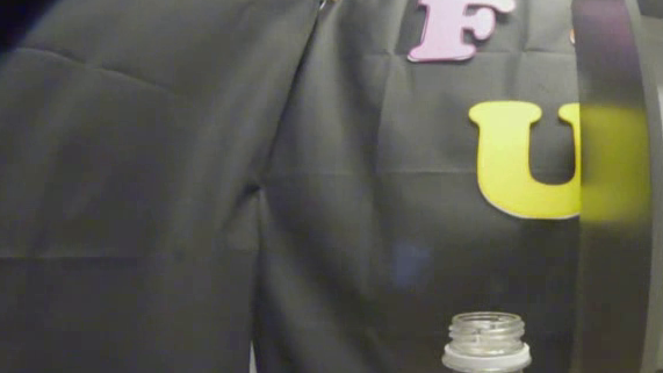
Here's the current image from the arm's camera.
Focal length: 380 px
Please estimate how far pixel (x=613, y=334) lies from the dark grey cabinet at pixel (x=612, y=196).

About 19.7 centimetres apart.

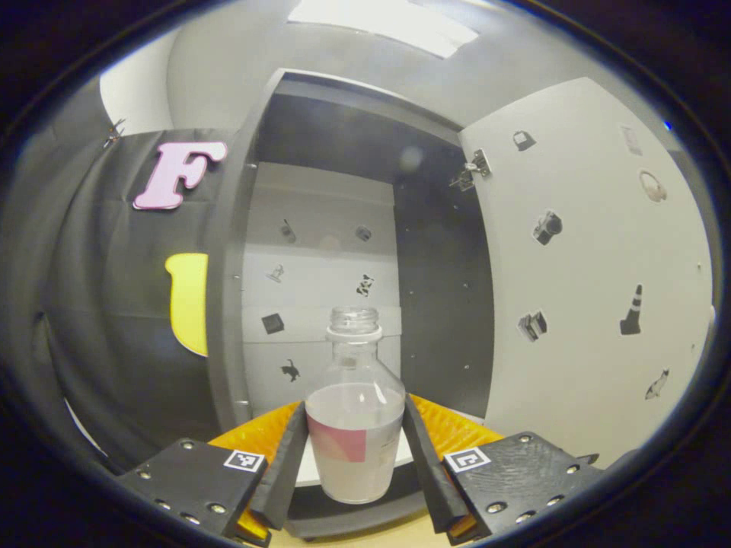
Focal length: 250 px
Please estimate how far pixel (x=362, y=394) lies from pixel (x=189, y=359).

About 65.9 centimetres apart.

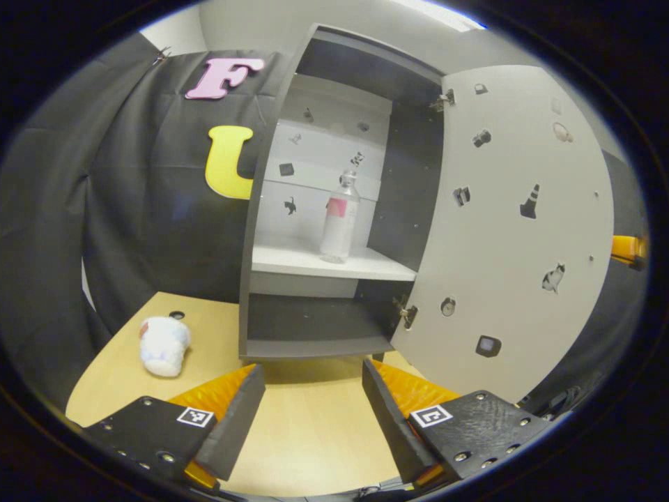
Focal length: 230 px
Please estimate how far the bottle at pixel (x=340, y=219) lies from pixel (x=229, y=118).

About 68.5 centimetres apart.

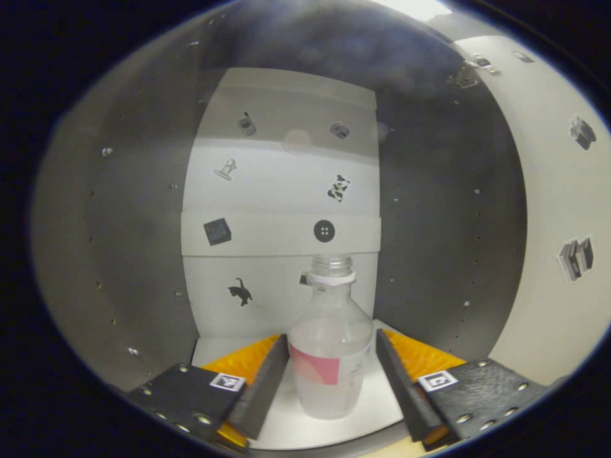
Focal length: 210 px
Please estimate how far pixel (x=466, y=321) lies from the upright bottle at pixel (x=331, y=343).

About 22.2 centimetres apart.

